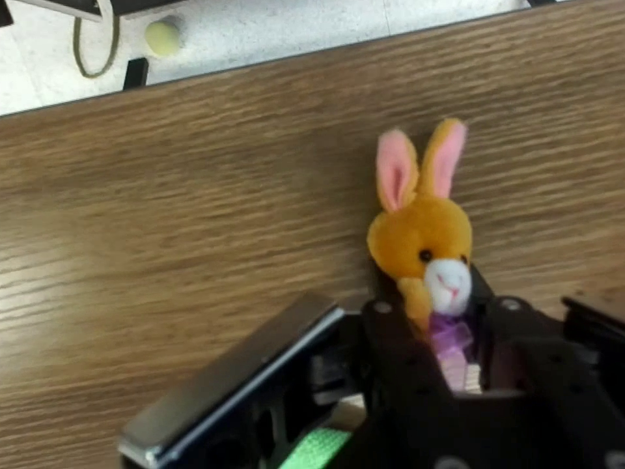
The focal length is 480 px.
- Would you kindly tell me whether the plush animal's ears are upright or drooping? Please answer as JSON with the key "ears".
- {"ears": "upright"}
- What is the depth value of the toy at 421,232?
- 0.143 m.
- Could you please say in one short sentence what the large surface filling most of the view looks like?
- It is a brown surface with a wood-grain pattern.
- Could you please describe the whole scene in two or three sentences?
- An orange-brown plush rabbit with pink inner ears, a white muzzle and a purple bow is at the black gripper, in front of a brown wood-grain surface. Part of a bright green item shows at the bottom, beside a metallic and black part. At the top left, a pale floor is visible with a yellowish round object and a looped cord or strap on it.
- Calculate the distance from the point at 348,240 to the toy at 421,232.
- 0.030 m.
